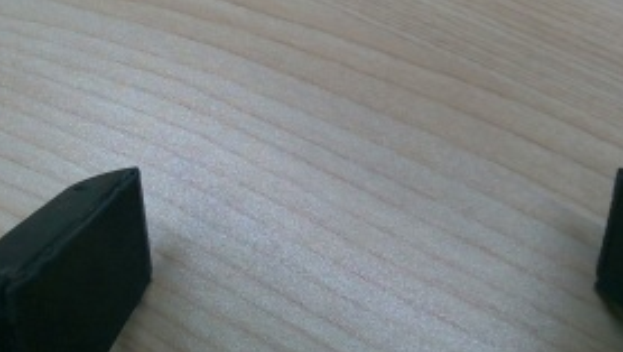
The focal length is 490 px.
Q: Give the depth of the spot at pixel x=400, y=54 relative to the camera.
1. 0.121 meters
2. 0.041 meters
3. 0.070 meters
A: 1. 0.121 meters
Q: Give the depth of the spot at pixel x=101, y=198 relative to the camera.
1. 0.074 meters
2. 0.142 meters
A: 1. 0.074 meters
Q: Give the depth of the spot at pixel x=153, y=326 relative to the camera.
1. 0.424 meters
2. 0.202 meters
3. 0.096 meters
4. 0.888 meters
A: 3. 0.096 meters
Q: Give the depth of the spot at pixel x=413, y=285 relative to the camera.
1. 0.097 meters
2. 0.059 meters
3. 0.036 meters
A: 1. 0.097 meters
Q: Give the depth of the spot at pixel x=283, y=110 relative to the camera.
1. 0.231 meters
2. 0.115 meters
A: 2. 0.115 meters
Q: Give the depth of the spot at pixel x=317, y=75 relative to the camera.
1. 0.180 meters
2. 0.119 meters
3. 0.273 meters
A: 2. 0.119 meters
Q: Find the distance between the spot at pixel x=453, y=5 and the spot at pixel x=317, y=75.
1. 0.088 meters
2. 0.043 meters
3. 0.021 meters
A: 2. 0.043 meters
